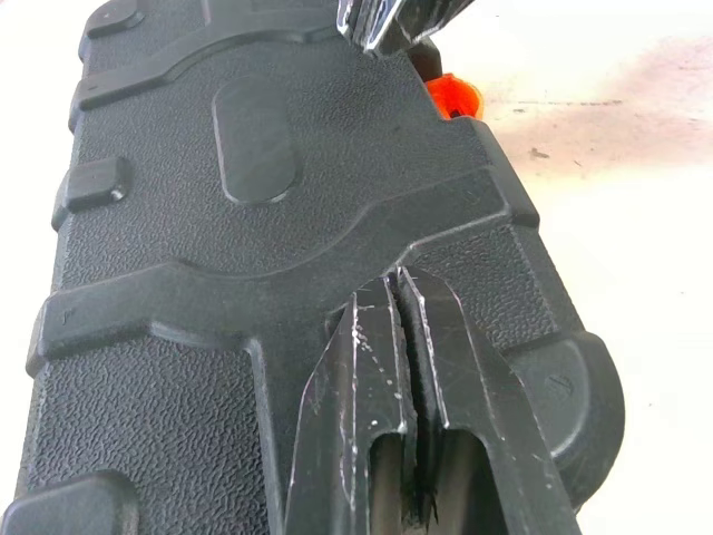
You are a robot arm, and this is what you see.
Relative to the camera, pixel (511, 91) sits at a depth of 195 mm.
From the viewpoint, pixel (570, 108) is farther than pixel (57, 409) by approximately 87 mm.
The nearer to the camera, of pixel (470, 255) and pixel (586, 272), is pixel (470, 255).
